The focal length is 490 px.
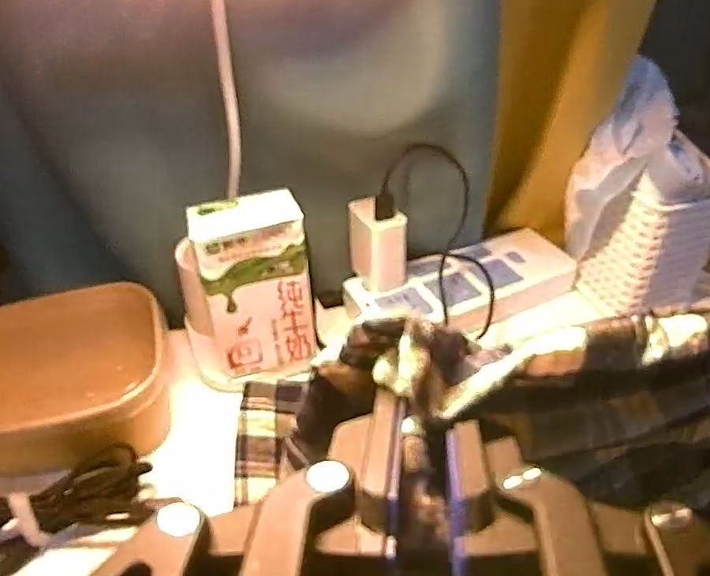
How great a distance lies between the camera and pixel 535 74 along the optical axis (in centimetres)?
29.8

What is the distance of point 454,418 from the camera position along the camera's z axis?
4.19 inches

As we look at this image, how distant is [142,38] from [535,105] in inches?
10.47

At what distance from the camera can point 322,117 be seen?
27.7 cm

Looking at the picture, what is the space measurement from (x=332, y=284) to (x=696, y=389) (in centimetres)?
28.7

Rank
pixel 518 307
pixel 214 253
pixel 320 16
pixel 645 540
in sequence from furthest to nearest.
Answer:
pixel 518 307
pixel 214 253
pixel 320 16
pixel 645 540

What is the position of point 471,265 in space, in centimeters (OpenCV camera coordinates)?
(9.2, -1.7, 37.9)

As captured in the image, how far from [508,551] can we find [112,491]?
0.247 m

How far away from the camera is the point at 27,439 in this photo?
221 millimetres

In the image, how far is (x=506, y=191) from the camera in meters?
0.386

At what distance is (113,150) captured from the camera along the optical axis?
0.879 feet

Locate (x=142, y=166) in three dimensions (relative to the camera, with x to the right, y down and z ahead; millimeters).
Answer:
(-136, -74, 282)

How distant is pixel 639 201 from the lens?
29.5cm

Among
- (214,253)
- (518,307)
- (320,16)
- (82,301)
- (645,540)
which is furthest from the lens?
(518,307)

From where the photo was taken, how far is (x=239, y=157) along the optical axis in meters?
0.294

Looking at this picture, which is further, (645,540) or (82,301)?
(82,301)

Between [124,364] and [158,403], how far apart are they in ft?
0.100

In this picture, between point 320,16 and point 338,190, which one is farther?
point 338,190

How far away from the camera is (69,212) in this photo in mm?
298

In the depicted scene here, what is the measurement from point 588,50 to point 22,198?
0.407 m

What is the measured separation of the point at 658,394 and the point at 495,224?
313mm

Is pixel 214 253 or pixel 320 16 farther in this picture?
pixel 214 253

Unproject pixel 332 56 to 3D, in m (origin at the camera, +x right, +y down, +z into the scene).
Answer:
(-0.015, -0.126, 0.245)
